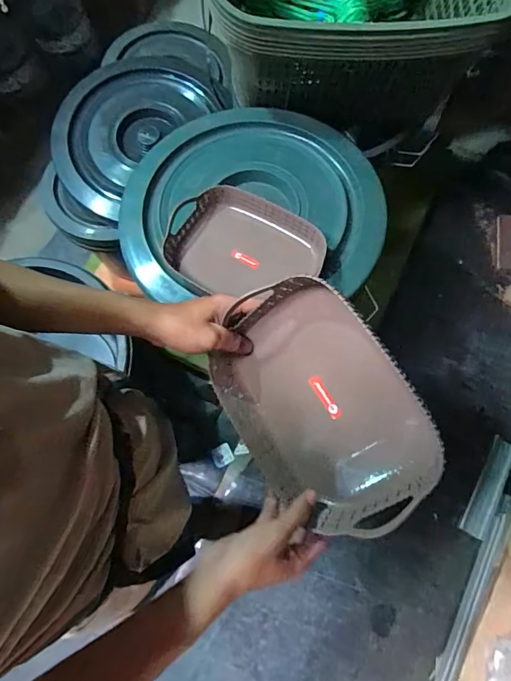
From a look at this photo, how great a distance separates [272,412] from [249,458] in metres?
0.88

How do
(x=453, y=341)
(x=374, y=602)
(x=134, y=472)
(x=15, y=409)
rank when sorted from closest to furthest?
(x=15, y=409) → (x=134, y=472) → (x=374, y=602) → (x=453, y=341)

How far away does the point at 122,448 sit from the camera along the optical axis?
488 mm

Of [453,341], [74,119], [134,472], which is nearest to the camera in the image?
[134,472]

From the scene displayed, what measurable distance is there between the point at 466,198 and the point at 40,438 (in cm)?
160.3

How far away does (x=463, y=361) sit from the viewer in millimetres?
1431

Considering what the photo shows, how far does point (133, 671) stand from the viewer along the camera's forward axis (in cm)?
40.7

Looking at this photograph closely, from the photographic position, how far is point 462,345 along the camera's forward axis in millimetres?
1452

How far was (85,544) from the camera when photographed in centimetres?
40.5

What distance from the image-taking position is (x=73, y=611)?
406mm

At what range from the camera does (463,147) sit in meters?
1.53

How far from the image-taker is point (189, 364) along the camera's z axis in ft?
4.55

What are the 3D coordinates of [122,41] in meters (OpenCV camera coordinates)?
(-0.343, -0.780, 1.137)

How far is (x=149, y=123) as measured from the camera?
1114 millimetres

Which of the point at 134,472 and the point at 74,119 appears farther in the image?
the point at 74,119

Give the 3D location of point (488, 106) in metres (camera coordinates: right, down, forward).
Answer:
(0.780, -0.789, 1.427)

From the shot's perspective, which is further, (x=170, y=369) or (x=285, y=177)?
(x=170, y=369)

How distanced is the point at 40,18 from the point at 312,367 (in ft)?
5.51

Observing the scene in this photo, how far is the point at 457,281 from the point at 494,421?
474 millimetres

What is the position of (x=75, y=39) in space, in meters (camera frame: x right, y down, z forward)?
(-0.621, -1.059, 1.535)

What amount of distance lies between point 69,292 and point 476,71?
1.46 m

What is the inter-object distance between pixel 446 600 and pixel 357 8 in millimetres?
1446

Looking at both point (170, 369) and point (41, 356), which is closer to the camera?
point (41, 356)
